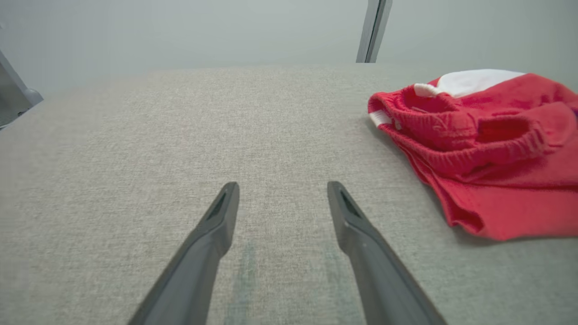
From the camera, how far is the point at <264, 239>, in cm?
13.7 cm

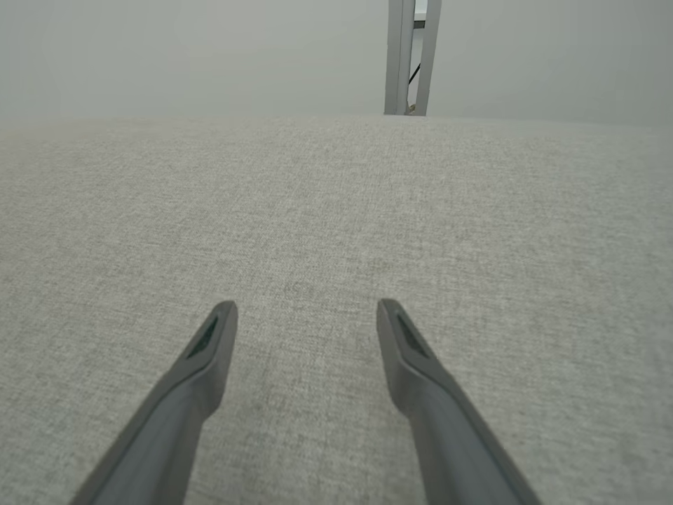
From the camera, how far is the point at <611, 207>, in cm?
17.3 cm

